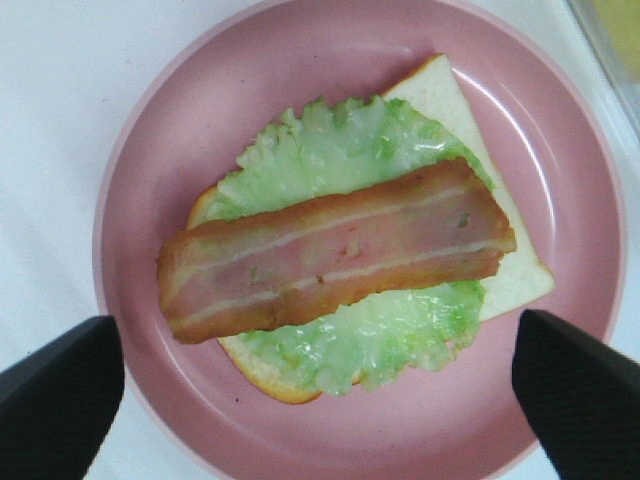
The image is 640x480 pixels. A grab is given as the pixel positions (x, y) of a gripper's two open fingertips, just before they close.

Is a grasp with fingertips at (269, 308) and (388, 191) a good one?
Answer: No

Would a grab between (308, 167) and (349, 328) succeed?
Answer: Yes

